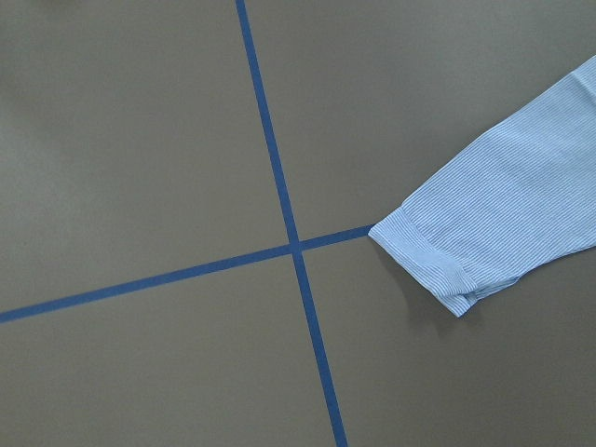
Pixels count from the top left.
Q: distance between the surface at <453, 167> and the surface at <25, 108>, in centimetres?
46.7 cm

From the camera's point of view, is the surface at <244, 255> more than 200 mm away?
yes

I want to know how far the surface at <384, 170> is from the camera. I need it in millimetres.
448 mm

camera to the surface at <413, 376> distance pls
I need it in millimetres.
398 mm

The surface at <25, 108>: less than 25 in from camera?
yes

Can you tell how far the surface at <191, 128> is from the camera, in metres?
0.465 m

